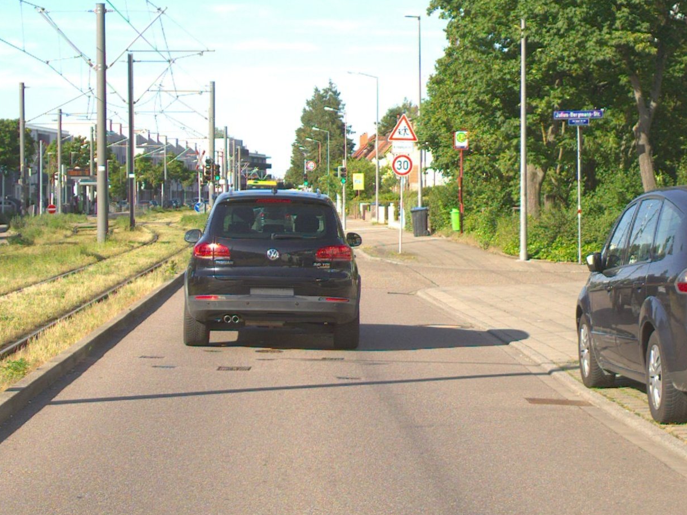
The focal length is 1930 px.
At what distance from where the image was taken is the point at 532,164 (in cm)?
6027

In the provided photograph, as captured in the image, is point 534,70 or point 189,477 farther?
point 534,70

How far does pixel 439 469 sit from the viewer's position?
11.2m

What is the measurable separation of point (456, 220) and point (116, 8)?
1840cm

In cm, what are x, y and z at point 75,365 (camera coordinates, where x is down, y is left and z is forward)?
(91, 227, 1632)

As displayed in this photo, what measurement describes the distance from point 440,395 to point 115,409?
113 inches

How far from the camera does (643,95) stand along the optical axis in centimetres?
5192

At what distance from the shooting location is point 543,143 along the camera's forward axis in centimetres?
4871

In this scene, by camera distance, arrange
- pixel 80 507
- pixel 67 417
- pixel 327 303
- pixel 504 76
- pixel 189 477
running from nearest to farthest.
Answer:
1. pixel 80 507
2. pixel 189 477
3. pixel 67 417
4. pixel 327 303
5. pixel 504 76

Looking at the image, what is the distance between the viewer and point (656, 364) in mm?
13779

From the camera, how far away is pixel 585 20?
46732 millimetres

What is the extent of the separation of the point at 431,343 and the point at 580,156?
34.8m

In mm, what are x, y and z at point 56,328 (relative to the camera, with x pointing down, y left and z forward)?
(838, 3383, 22715)

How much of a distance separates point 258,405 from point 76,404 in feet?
4.44

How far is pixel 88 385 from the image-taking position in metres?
15.9

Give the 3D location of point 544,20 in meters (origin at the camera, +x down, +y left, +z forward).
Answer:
(-5.99, -5.11, 49.16)

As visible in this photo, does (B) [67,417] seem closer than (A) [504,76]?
Yes

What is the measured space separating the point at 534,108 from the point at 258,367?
3592 cm

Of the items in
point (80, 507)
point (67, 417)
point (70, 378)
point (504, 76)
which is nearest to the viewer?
point (80, 507)

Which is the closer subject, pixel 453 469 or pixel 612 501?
pixel 612 501

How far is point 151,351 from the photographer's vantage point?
63.5ft

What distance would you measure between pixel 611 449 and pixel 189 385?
15.8ft

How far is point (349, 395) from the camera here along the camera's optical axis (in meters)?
15.4
